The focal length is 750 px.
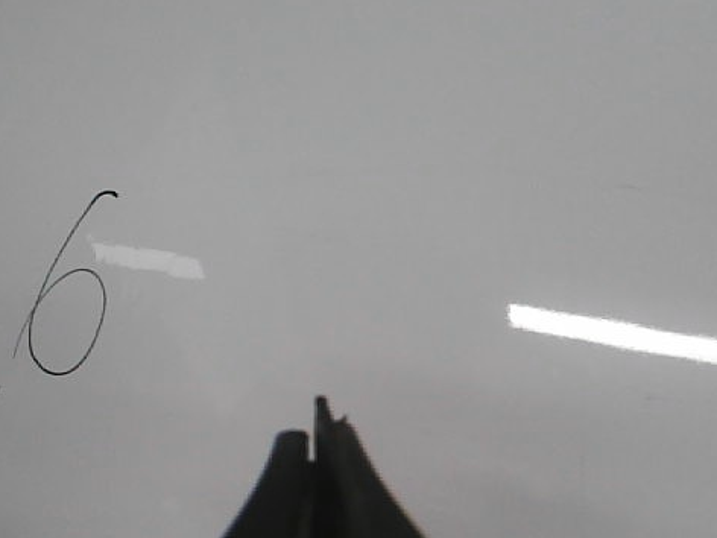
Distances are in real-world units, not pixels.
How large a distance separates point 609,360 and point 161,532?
0.852 feet

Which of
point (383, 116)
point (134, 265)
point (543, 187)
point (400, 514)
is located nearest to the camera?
point (400, 514)

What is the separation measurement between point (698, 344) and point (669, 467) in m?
0.06

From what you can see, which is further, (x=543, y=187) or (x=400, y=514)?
(x=543, y=187)

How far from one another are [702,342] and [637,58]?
0.465 feet

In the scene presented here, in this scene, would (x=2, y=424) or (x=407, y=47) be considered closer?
(x=407, y=47)

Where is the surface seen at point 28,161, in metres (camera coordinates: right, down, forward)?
(-0.215, -0.070, 0.476)

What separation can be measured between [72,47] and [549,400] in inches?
14.26

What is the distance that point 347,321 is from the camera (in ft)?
1.33

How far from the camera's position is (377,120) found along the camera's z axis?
0.42 m

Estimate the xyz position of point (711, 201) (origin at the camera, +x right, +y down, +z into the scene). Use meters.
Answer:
(0.164, -0.031, 0.366)

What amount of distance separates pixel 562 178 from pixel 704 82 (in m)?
0.08

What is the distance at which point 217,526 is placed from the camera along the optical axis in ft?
1.35

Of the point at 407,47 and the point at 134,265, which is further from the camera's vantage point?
the point at 134,265

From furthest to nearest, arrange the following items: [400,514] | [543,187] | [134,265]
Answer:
[134,265] → [543,187] → [400,514]

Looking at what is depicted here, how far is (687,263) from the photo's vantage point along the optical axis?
14.38 inches

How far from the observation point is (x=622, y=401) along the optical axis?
364 mm

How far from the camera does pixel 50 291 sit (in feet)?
1.51

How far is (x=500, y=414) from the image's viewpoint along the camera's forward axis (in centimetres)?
37.8

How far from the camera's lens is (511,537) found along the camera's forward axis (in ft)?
1.21

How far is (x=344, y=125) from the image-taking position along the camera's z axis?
422 mm

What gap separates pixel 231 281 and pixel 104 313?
0.285 ft

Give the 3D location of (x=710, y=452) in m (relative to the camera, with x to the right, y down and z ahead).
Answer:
(0.158, 0.083, 0.352)
